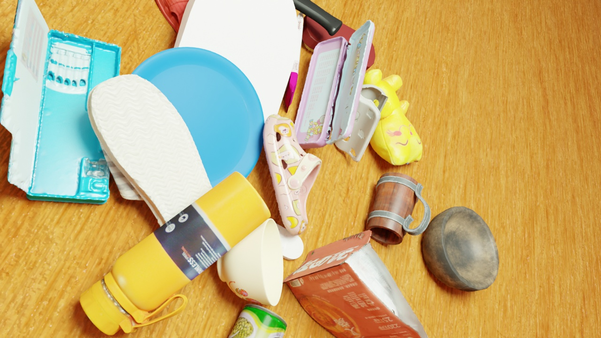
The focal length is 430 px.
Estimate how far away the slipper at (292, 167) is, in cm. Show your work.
Edge pixels: (272, 114), (301, 233)
Actual size parallel to the image plane ≈ 19.5 cm
Size in pixels = √((301 − 272)² + (233 − 114)²) = 122 px
Depth = focal length × actual size / size in pixels = 430 × 19.5 / 122 = 68.7 cm
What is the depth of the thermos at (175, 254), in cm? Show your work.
Edge pixels: (93, 324), (261, 197)
Actual size parallel to the image plane ≈ 25.6 cm
Size in pixels = √((261 − 93)² + (324 − 197)²) = 211 px
Depth = focal length × actual size / size in pixels = 430 × 25.6 / 211 = 52.2 cm
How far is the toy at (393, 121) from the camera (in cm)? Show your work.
Edge pixels: (372, 69), (403, 165)
Actual size parallel to the image plane ≈ 20.0 cm
Size in pixels = √((403 − 372)² + (165 − 69)²) = 101 px
Depth = focal length × actual size / size in pixels = 430 × 20.0 / 101 = 85.1 cm
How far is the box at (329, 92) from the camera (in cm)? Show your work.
Edge pixels: (371, 21), (302, 147)
Actual size parallel to the image plane ≈ 24.6 cm
Size in pixels = √((371 − 302)² + (147 − 21)²) = 144 px
Depth = focal length × actual size / size in pixels = 430 × 24.6 / 144 = 73.5 cm
